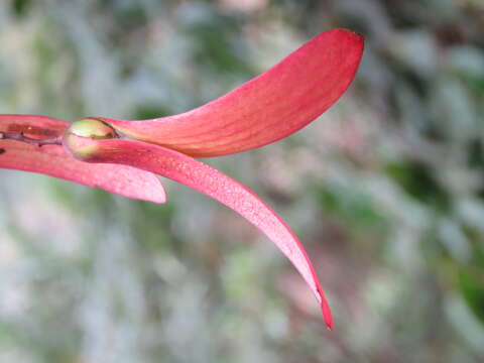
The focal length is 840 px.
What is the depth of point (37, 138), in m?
0.13
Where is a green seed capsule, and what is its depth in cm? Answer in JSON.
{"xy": [86, 137], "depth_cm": 12.6}
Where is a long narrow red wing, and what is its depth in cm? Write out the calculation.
Pixel: (212, 190)
Edges: (71, 135), (329, 309)
Apparent size = sqrt((329 - 71)**2 + (309 - 135)**2) = 311 px
Physical size ~ 4.5 cm
Depth = focal length * physical size / apparent size = 840 * 4.5 / 311 = 12.2 cm
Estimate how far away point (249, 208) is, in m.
0.12
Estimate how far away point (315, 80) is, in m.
0.11
